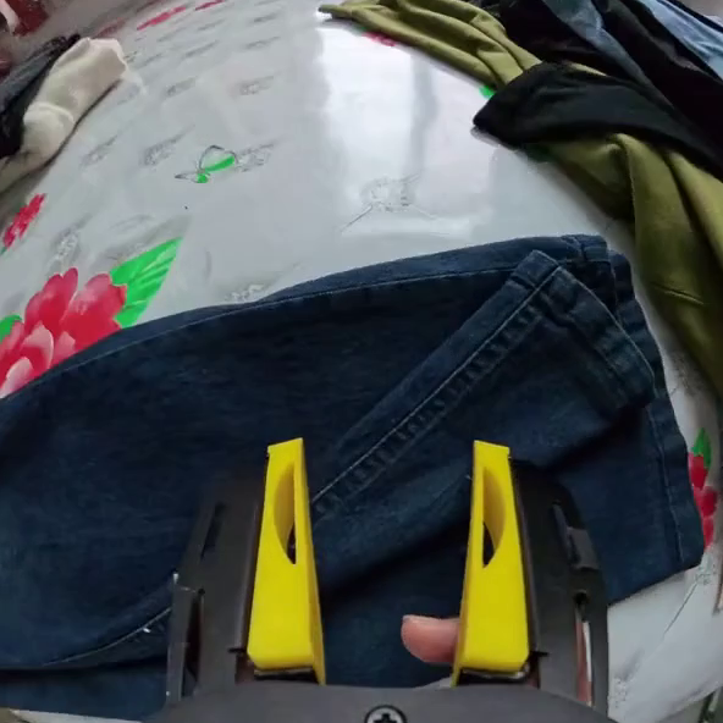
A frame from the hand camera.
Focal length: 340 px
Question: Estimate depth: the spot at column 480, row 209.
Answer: 20.0cm

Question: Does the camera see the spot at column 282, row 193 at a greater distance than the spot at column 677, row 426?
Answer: Yes

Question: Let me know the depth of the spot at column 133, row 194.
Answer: 23.5cm

